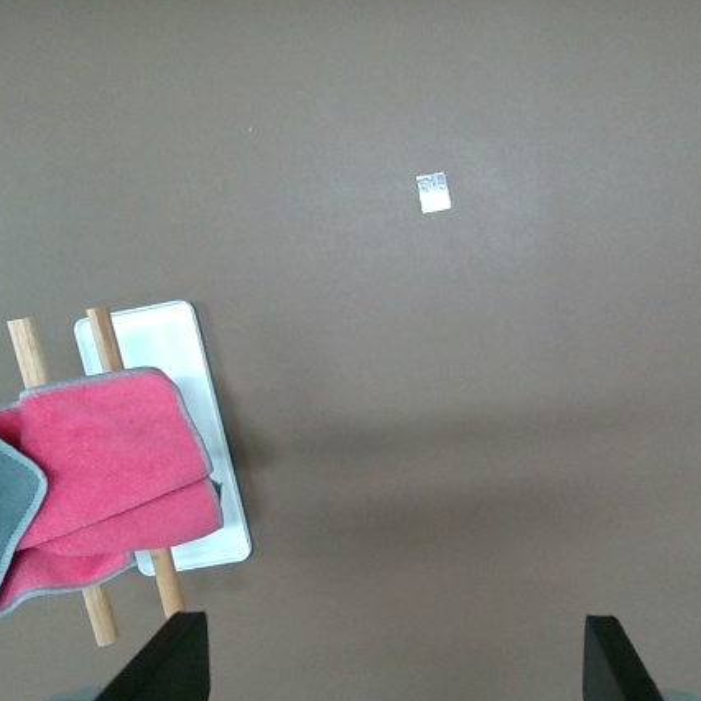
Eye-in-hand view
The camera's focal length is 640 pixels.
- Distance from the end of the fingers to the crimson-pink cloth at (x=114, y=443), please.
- about 35.4 centimetres
